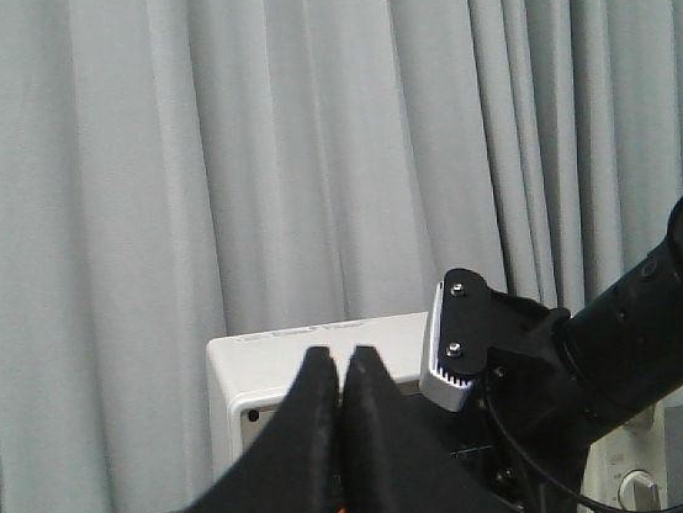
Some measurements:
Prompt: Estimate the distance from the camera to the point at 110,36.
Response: 678 mm.

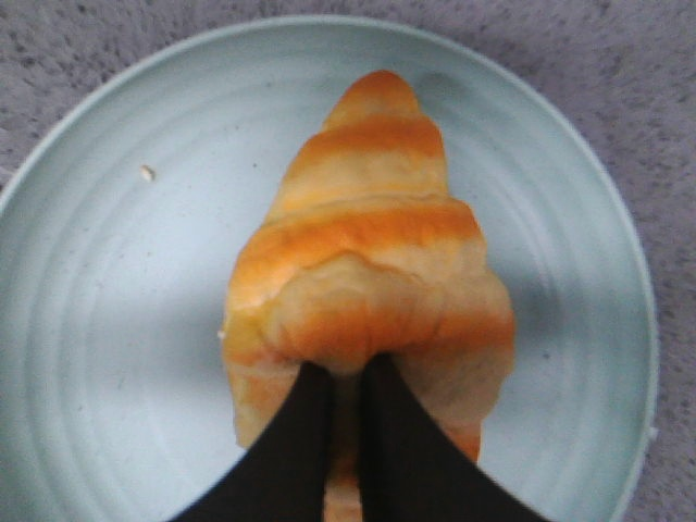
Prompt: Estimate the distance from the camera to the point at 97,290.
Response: 160 mm.

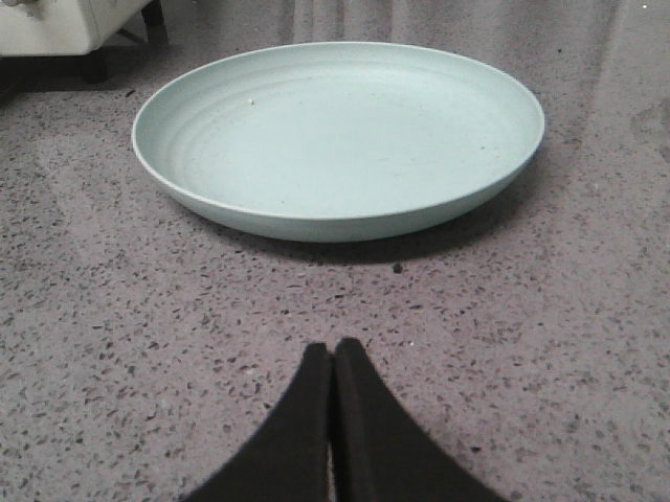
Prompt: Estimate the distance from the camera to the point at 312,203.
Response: 236 mm.

